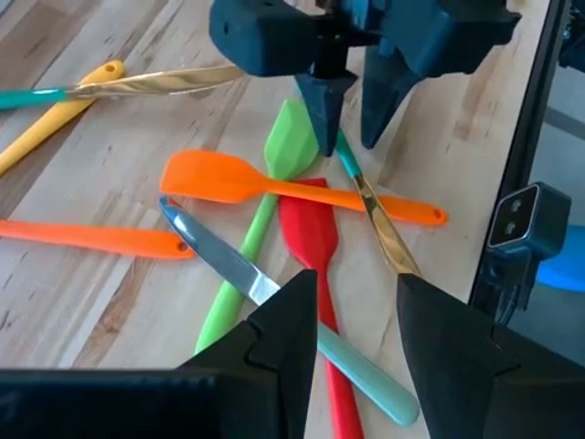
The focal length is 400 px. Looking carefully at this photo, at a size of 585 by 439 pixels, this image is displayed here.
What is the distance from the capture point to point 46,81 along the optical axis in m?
0.31

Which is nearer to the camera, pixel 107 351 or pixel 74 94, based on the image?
pixel 107 351

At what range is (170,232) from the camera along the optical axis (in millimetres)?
280

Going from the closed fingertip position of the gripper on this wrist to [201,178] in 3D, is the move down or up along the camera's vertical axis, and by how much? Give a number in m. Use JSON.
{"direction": "up", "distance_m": 0.048}

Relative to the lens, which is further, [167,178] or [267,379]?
[167,178]

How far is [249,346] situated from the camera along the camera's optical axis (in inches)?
2.57

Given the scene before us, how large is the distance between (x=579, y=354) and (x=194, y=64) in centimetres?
142.0

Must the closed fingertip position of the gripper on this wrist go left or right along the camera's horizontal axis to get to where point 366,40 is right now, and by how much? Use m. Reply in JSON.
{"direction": "right", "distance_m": 0.029}

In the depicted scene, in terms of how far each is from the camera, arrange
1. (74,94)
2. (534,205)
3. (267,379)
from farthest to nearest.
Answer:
(74,94) > (534,205) > (267,379)

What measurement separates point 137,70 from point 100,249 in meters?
0.15

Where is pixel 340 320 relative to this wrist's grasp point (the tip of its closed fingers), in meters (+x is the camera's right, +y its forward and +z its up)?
(0.016, 0.161, -0.049)

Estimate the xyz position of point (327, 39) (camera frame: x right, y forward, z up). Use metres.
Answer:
(0.022, 0.247, 0.113)

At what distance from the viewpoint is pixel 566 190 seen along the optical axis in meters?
1.36

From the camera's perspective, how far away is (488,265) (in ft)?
0.94

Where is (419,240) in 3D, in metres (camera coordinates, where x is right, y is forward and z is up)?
(0.096, 0.292, -0.016)

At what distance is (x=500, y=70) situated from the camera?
0.35 metres

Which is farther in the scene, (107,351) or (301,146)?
(301,146)

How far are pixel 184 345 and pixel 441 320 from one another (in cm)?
21.8

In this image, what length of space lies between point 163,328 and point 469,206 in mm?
242

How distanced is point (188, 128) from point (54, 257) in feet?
0.42

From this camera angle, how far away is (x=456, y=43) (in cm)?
19.9

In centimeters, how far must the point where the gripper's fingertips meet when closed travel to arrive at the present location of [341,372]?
16.3

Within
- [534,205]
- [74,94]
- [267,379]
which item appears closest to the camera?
[267,379]

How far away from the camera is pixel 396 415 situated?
240 mm

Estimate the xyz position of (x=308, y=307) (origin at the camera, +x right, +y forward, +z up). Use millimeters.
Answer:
(4, 85, -19)

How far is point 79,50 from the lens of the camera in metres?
0.32

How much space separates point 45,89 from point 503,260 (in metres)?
0.35
